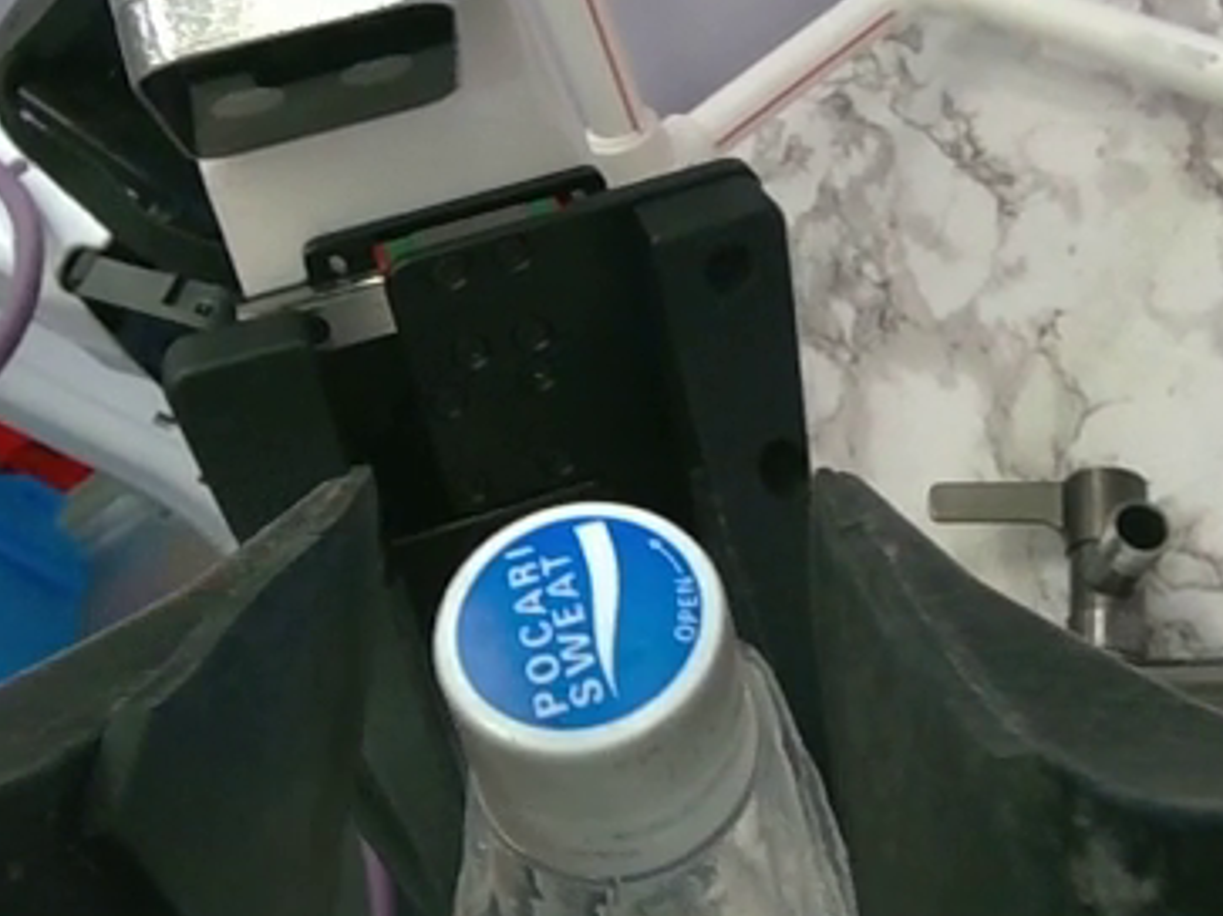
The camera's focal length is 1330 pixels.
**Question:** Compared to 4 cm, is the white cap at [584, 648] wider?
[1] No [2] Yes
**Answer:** 1

